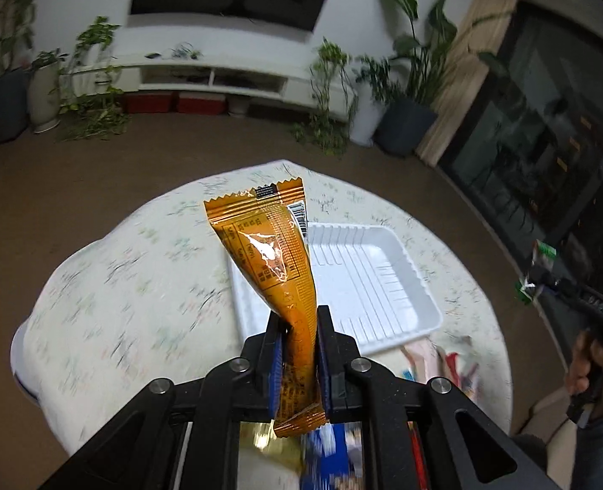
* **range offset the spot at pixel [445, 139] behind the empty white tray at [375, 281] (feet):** 6
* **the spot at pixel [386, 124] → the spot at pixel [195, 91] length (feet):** 5
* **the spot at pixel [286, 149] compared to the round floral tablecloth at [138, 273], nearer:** round floral tablecloth at [138, 273]
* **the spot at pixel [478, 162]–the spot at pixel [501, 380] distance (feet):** 9
